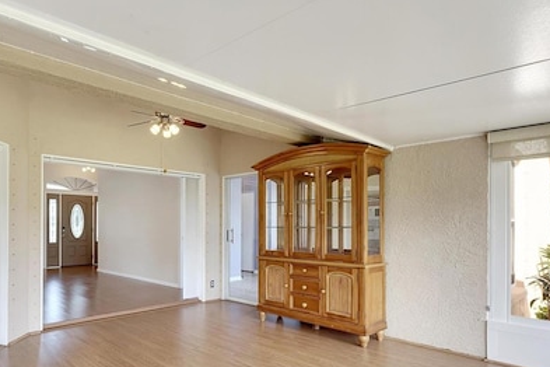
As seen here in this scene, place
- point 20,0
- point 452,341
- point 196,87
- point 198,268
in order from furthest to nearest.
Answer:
point 198,268, point 452,341, point 196,87, point 20,0

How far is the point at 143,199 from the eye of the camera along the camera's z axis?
7.64 metres

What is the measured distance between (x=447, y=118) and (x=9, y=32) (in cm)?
334

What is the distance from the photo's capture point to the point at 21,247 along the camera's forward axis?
3.53m

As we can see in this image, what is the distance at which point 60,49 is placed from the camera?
210cm

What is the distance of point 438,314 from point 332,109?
2.52m

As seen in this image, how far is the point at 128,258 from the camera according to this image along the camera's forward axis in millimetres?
7860

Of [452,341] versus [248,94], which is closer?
[248,94]

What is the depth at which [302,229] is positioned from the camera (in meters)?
4.61

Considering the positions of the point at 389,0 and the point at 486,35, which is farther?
the point at 486,35

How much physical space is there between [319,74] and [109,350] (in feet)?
10.4

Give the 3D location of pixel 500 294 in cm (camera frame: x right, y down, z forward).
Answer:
(213, 111, 388)

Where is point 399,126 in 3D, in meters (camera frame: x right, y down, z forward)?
(1.11, -0.50, 3.78)

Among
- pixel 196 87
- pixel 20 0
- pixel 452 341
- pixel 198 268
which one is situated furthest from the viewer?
pixel 198 268

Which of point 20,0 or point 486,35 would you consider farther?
point 486,35

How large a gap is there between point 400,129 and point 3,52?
3363 mm

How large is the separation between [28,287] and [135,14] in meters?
3.47

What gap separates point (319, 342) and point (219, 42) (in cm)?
332

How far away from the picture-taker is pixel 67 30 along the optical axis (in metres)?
1.80

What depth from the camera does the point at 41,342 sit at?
11.1 feet

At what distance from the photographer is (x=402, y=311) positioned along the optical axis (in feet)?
14.2

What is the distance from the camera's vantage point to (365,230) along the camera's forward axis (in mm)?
4157

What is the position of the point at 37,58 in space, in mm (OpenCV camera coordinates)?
(-1529, -803, 2210)
